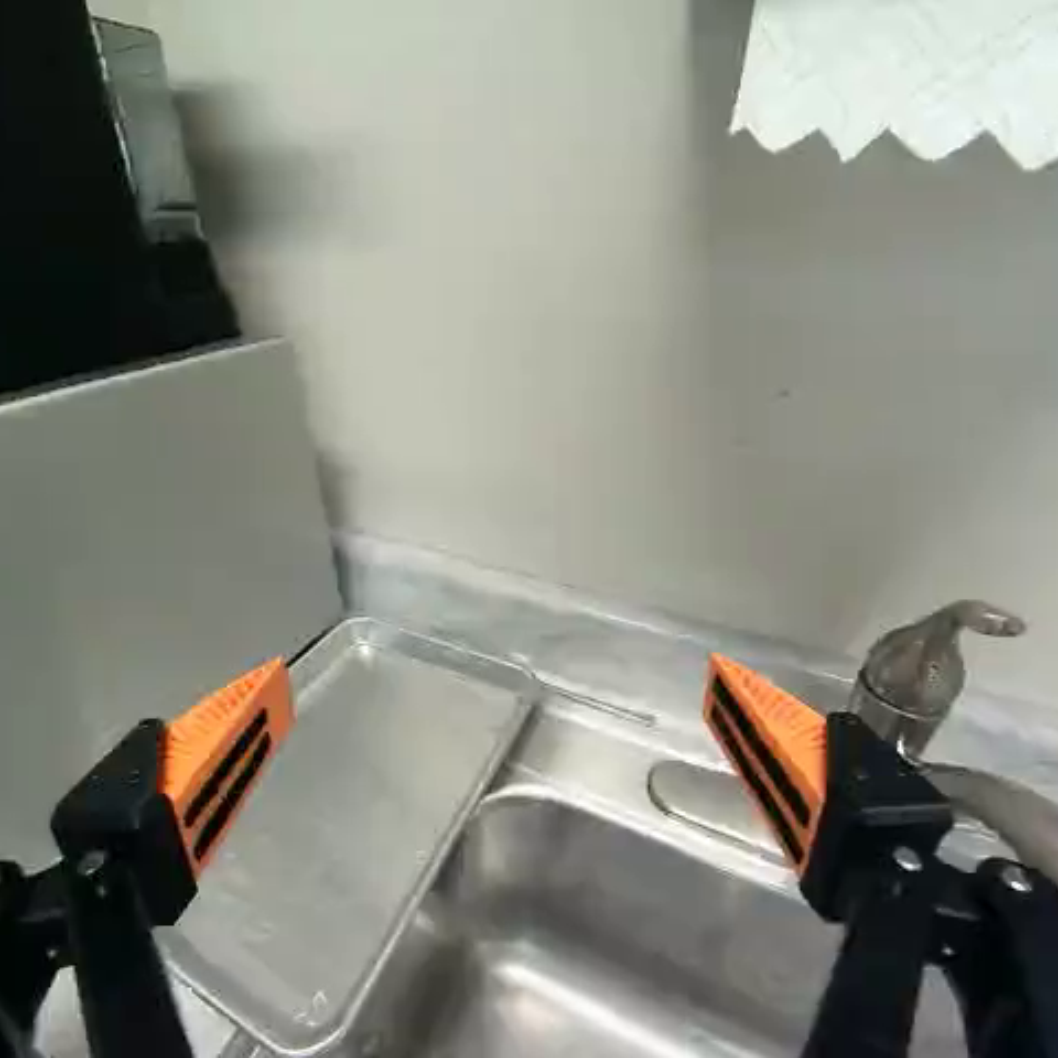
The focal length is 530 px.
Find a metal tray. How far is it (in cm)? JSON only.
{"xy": [408, 726], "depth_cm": 49.5}
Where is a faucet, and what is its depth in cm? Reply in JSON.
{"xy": [907, 688], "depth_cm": 30.4}
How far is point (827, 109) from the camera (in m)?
0.15
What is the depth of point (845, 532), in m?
0.39
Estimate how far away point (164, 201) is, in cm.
36.2
